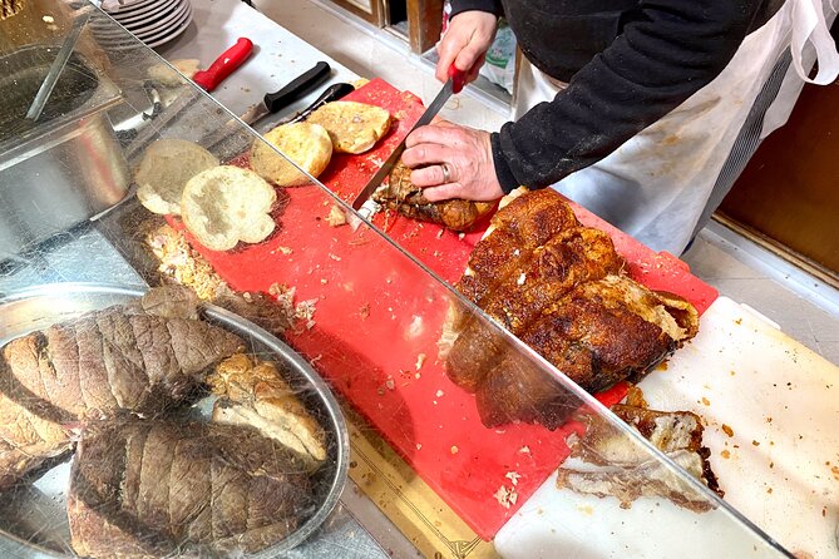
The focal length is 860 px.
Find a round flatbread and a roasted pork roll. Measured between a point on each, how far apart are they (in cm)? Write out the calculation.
Round flatbread: at (227, 207), depth ≈ 98.0 cm
Roasted pork roll: at (553, 315), depth ≈ 99.7 cm
Offset in the image plane ≈ 39.3 cm
Depth offset = 99.7 - 98.0 = 1.7 cm
Distance = √(offset in the image plane² + depth offset²) = √(39.3² + 1.7²) = 39.3 cm
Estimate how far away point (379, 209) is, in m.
1.210
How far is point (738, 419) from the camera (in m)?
1.022
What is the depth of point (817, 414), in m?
1.022
